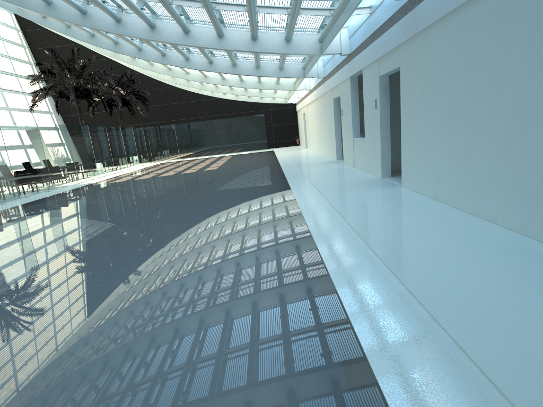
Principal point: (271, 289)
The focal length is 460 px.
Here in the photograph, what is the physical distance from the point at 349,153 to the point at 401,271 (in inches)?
468

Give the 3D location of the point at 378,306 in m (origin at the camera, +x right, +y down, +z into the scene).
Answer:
(0.84, 0.13, 3.64)

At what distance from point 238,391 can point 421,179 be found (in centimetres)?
676

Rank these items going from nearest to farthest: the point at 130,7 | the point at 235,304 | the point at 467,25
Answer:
the point at 235,304, the point at 467,25, the point at 130,7

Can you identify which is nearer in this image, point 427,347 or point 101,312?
point 427,347

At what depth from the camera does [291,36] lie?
495 inches

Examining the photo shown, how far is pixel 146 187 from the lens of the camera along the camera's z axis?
16257mm

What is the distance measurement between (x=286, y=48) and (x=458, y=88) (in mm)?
8345

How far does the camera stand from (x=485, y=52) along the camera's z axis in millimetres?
5443

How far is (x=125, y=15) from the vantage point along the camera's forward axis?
42.3 feet

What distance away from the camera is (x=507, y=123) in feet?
16.8

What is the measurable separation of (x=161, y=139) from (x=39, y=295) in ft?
112

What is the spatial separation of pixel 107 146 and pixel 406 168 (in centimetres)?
2233

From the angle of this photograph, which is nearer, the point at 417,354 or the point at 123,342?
the point at 417,354

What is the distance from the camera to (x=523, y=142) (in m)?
4.85

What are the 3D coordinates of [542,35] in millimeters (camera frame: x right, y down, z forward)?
(2542, -2389, 4342)

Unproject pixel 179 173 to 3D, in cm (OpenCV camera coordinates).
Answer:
(-432, -547, 2172)

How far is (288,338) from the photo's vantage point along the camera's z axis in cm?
328

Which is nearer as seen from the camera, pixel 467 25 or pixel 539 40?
pixel 539 40

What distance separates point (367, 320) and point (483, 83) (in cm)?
393

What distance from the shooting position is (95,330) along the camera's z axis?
151 inches

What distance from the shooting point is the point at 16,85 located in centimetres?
3140

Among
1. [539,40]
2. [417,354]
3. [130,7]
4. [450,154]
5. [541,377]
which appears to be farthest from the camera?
[130,7]
